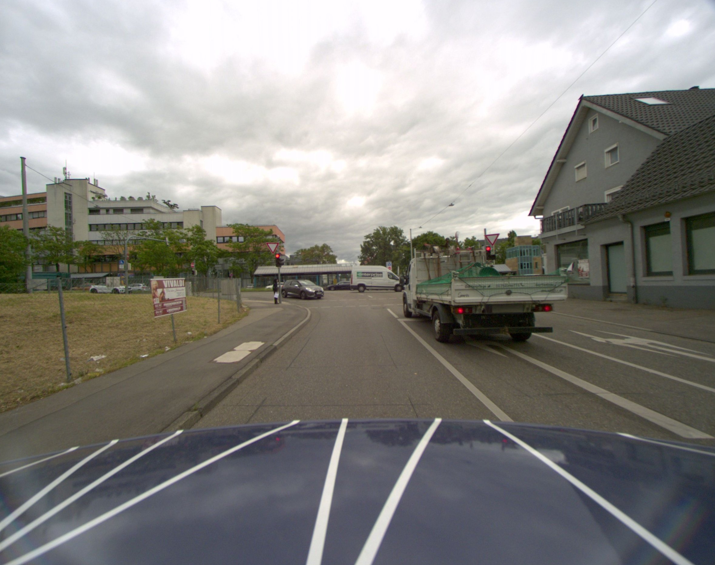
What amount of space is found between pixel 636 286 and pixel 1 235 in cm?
3813

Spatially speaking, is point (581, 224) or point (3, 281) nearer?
point (581, 224)

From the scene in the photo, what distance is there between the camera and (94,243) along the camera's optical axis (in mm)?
53160

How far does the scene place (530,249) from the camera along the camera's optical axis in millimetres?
61184

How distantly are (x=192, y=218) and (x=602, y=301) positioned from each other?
71.2 meters

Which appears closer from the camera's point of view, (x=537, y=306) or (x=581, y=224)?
(x=537, y=306)

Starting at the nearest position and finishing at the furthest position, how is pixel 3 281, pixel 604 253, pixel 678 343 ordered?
pixel 678 343
pixel 604 253
pixel 3 281

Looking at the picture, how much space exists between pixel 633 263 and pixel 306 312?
1325cm

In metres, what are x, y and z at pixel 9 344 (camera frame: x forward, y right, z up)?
(5.46, -7.33, -1.31)

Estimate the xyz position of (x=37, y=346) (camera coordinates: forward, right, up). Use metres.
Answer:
(5.63, -6.93, -1.39)

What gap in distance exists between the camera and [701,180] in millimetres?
9548

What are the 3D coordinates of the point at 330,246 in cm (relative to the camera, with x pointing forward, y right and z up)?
(6058, -621, 782)

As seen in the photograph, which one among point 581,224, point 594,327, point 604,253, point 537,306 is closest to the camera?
point 537,306

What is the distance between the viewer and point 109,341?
21.3 feet

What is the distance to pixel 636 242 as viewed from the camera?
10911 mm

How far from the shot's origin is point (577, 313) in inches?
440

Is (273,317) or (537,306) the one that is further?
(273,317)

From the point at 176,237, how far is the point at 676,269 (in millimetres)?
60447

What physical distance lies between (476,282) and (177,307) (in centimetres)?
814

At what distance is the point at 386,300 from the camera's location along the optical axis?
65.2 feet

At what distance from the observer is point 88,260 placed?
169 feet

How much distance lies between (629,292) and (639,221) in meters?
2.70

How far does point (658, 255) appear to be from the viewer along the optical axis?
34.2 ft
